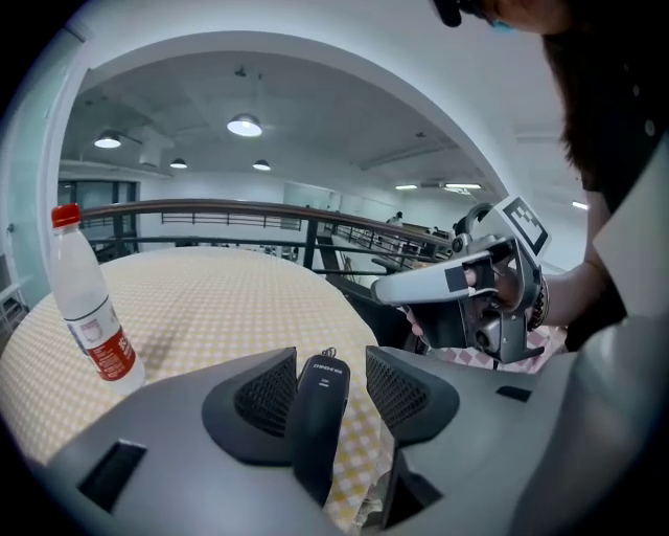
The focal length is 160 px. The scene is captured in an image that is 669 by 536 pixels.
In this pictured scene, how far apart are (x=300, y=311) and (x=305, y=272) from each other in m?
0.235

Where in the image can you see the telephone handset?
(313,430)

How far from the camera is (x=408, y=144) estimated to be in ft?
11.048

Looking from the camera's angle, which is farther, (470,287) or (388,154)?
(388,154)

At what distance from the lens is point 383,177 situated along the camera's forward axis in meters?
5.808

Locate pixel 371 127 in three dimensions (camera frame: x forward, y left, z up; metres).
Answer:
(3.014, -0.939, 3.461)

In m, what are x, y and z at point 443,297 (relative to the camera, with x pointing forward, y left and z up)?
(0.109, -0.088, -0.023)

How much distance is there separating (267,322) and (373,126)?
4567 millimetres

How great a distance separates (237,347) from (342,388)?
0.183 metres

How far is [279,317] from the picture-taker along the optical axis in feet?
1.030

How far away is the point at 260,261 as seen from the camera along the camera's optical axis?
0.595 metres

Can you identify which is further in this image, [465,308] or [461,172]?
[461,172]

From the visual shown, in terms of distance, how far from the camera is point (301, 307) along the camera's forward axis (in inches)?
14.34

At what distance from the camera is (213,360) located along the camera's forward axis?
0.601 ft

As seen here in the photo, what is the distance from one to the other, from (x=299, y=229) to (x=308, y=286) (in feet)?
21.440

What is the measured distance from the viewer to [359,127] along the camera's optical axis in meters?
3.123

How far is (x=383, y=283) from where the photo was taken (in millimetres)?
132

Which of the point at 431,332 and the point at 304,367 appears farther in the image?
the point at 304,367
